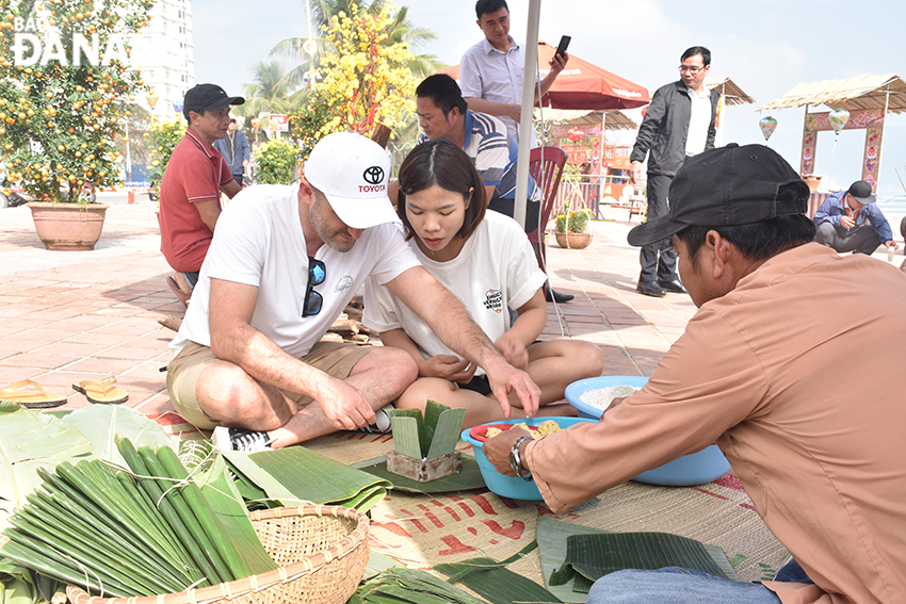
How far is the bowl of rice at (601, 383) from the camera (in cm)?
260.7
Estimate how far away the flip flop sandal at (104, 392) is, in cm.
295.9
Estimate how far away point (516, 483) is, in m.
2.037
